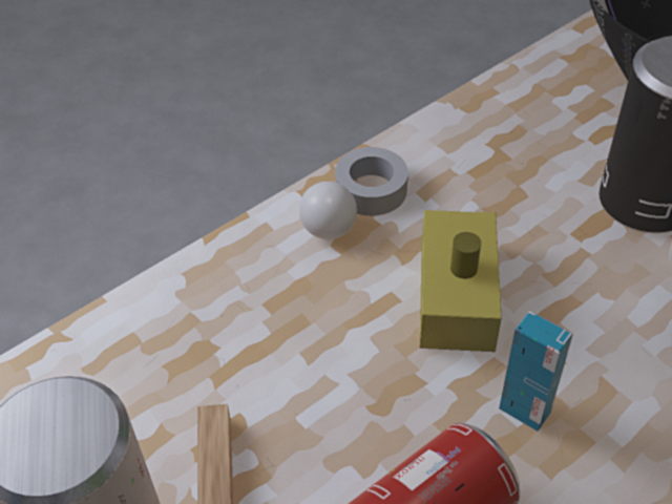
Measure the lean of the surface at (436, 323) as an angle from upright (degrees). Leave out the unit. 0
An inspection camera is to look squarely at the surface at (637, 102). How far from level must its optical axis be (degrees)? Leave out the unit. 0
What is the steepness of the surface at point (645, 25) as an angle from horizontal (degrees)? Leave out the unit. 56
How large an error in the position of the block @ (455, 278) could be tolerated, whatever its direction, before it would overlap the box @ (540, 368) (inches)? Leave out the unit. 1.2
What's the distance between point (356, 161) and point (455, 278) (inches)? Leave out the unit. 5.5
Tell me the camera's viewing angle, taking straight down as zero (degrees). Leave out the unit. 42
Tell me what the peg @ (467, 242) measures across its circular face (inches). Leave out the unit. 0.7
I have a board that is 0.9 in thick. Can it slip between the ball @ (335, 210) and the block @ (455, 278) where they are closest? yep
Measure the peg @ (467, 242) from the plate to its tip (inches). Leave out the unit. 1.0
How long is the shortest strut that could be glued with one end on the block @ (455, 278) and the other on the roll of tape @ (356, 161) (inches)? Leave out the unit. 1.5
